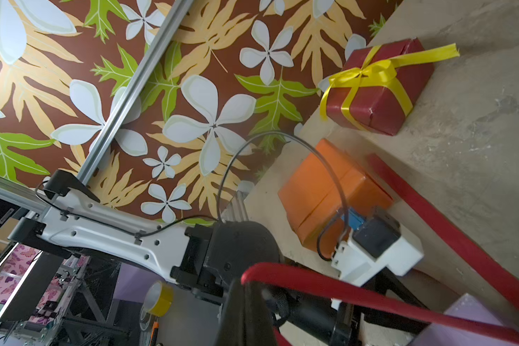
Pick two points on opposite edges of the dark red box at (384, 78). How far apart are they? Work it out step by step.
True size ~ 15.3 cm
Edge pixels: (351, 53), (415, 102)
Size in the image = sqrt((415 - 351)**2 + (102 - 53)**2) = 81 px
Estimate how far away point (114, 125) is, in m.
0.582
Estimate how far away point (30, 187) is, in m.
0.630
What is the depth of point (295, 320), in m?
0.241
